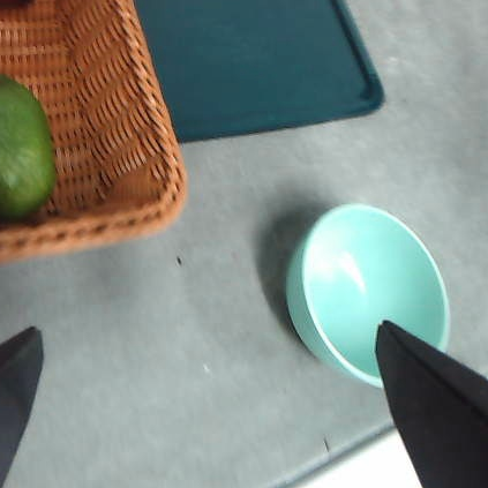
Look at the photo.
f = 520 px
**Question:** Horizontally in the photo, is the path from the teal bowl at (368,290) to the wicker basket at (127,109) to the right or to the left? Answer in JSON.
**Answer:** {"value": "left"}

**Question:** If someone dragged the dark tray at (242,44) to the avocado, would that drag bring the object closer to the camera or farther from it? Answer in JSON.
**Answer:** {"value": "closer"}

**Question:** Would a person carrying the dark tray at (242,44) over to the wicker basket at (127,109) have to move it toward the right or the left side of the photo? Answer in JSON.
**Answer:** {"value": "left"}

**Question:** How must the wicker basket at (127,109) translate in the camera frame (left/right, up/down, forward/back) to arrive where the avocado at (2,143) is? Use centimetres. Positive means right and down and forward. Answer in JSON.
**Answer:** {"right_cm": -5.3, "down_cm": 3.0, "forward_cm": -6.1}

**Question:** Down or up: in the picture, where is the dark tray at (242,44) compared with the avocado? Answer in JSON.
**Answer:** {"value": "up"}

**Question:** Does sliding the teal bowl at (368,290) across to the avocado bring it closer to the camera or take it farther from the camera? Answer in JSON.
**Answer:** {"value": "closer"}

